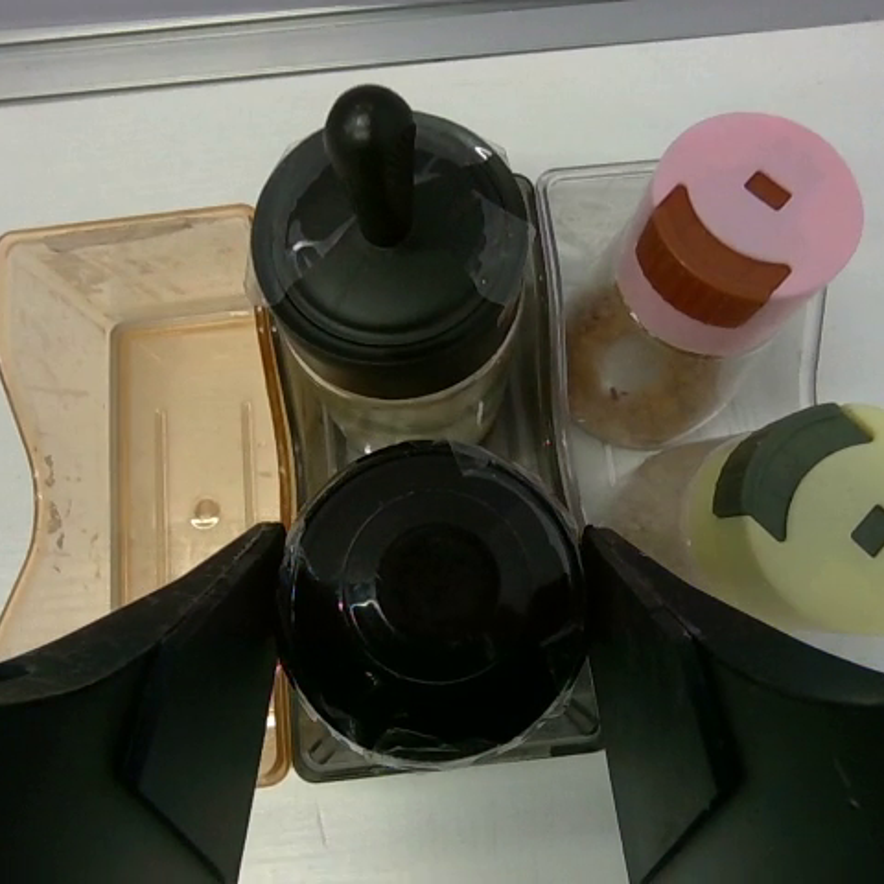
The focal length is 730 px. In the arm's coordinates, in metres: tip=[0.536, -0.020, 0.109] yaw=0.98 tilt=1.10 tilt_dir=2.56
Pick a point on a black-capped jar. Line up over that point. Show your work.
Black-capped jar: pixel (433, 634)
Going straight down, the gripper lands at: (432, 540)
Error right in the picture ≈ 0.001 m
Error up in the picture ≈ -0.018 m
Picture right, in the arm's axes = (cos(yaw), sin(yaw)) = (cos(0.98), sin(0.98)) = (0.557, 0.830)
Picture up, in the arm's axes = (-sin(yaw), cos(yaw)) = (-0.830, 0.557)
Move = error right × picture right + error up × picture up = 0.001 × (0.557, 0.830) + (-0.018) × (-0.830, 0.557) = (0.015, -0.009) m
Target = tip + move = (0.536, -0.020) + (0.015, -0.009) = (0.551, -0.029) m
Length of the move = √(0.015² + (-0.009)²) = 0.017 m
Lined up before moving (within 0.02 m)? 0.017 < 0.02, so yes
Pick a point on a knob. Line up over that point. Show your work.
Knob: pixel (385, 240)
Going straight down, the gripper lands at: (432, 540)
Error right in the picture ≈ -0.008 m
Error up in the picture ≈ 0.059 m
Picture right, in the arm's axes = (cos(yaw), sin(yaw)) = (cos(0.98), sin(0.98)) = (0.557, 0.830)
Picture up, in the arm's axes = (-sin(yaw), cos(yaw)) = (-0.830, 0.557)
Move = error right × picture right + error up × picture up = -0.008 × (0.557, 0.830) + 0.059 × (-0.830, 0.557) = (-0.053, 0.026) m
Target = tip + move = (0.536, -0.020) + (-0.053, 0.026) = (0.483, 0.006) m
Length of the move = √((-0.053)² + 0.026²) = 0.059 m
Lined up before moving (within 0.02 m)? 0.059 ≥ 0.02, so no
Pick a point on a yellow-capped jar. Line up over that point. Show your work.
Yellow-capped jar: pixel (835, 516)
Going straight down, the gripper lands at: (432, 540)
Error right in the picture ≈ 0.078 m
Error up in the picture ≈ 0.003 m
Picture right, in the arm's axes = (cos(yaw), sin(yaw)) = (cos(0.98), sin(0.98)) = (0.557, 0.830)
Picture up, in the arm's axes = (-sin(yaw), cos(yaw)) = (-0.830, 0.557)
Move = error right × picture right + error up × picture up = 0.078 × (0.557, 0.830) + 0.003 × (-0.830, 0.557) = (0.041, 0.066) m
Target = tip + move = (0.536, -0.020) + (0.041, 0.066) = (0.577, 0.046) m
Length of the move = √(0.041² + 0.066²) = 0.078 m
Lined up before moving (within 0.02 m)? 0.078 ≥ 0.02, so no
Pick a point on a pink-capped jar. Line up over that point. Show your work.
Pink-capped jar: pixel (733, 240)
Going straight down, the gripper lands at: (432, 540)
Error right in the picture ≈ 0.065 m
Error up in the picture ≈ 0.061 m
Picture right, in the arm's axes = (cos(yaw), sin(yaw)) = (cos(0.98), sin(0.98)) = (0.557, 0.830)
Picture up, in the arm's axes = (-sin(yaw), cos(yaw)) = (-0.830, 0.557)
Move = error right × picture right + error up × picture up = 0.065 × (0.557, 0.830) + 0.061 × (-0.830, 0.557) = (-0.014, 0.088) m
Target = tip + move = (0.536, -0.020) + (-0.014, 0.088) = (0.522, 0.068) m
Length of the move = √((-0.014)² + 0.088²) = 0.089 m
Lined up before moving (within 0.02 m)? 0.089 ≥ 0.02, so no
